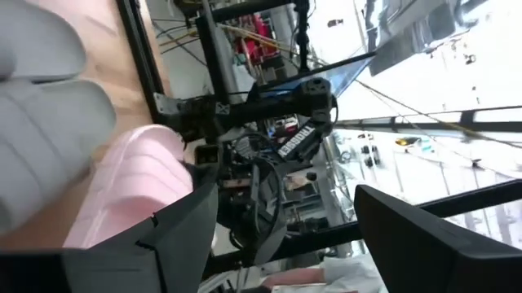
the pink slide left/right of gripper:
left
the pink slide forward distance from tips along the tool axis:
14.0 centimetres
